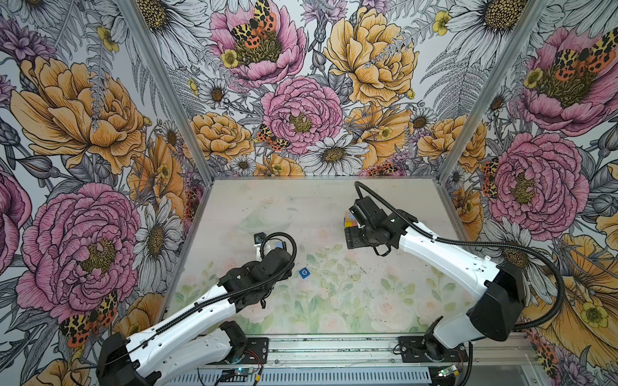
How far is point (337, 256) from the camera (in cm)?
97.0
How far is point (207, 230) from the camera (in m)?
1.051
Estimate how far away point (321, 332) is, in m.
0.794
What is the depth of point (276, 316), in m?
0.820
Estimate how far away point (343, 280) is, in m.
0.902
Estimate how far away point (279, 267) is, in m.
0.585
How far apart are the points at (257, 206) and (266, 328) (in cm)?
52.4
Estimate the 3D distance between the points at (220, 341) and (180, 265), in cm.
49.0
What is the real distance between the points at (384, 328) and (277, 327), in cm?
35.3
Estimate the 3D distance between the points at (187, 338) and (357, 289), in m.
0.576
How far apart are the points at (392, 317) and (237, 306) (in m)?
0.554
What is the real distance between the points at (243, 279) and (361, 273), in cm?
51.5
